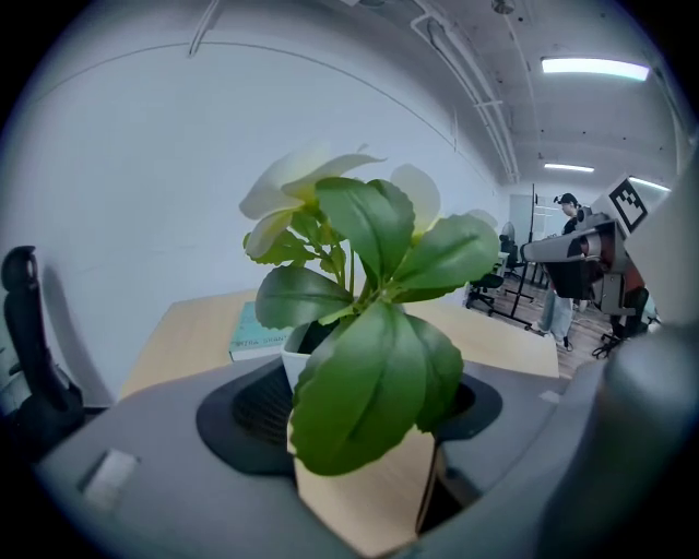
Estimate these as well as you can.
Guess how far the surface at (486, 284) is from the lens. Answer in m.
Looks like 1.869 meters.

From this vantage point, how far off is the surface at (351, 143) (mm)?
It's about 826 millimeters away.

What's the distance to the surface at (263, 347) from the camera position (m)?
Close to 0.307 meters.

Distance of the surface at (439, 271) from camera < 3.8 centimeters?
Nope

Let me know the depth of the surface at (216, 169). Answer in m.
Estimated at 0.507 meters.

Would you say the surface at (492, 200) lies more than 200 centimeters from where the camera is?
Yep

